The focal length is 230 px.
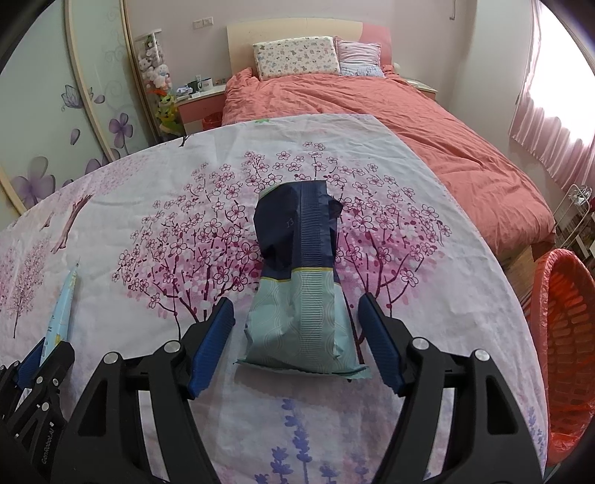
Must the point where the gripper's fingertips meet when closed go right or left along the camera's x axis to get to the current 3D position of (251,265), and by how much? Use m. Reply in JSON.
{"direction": "left", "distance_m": 0.029}

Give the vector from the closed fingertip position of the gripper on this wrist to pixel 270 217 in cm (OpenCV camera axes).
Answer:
(-1.6, -5.1, 0.0)

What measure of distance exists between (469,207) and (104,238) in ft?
2.505

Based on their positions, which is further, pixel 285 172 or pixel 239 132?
pixel 239 132

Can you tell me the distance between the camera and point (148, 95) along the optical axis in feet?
4.521

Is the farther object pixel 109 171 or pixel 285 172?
pixel 109 171

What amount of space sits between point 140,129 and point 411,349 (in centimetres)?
224.6

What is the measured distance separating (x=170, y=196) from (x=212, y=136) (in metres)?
0.116

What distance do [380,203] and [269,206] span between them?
0.091 metres

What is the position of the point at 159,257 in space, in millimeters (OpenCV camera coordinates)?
(-100, 11, 145)

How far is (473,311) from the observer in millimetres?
109

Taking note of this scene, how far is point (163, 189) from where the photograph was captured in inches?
7.71

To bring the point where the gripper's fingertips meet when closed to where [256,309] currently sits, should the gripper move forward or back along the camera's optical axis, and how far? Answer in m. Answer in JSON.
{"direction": "back", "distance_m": 0.034}

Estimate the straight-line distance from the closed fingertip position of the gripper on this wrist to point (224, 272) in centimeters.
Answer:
5.1

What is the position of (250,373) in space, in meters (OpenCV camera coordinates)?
(-0.023, 0.065, 0.100)

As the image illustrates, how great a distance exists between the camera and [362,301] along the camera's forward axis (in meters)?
0.109

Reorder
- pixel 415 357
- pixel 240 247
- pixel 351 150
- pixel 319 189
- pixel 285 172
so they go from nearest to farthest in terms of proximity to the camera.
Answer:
pixel 415 357
pixel 319 189
pixel 240 247
pixel 285 172
pixel 351 150

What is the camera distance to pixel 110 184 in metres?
0.217

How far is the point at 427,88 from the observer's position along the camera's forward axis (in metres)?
1.633

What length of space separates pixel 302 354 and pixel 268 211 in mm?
82

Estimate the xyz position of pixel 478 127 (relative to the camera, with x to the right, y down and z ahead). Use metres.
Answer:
(2.086, -1.325, 1.772)

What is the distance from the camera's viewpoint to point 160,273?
0.136 meters

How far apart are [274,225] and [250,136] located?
0.177m

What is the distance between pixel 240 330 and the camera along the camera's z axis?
0.114 meters

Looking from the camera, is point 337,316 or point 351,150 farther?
point 351,150

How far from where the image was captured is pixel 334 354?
0.083 m

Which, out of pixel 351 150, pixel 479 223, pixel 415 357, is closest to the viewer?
pixel 415 357
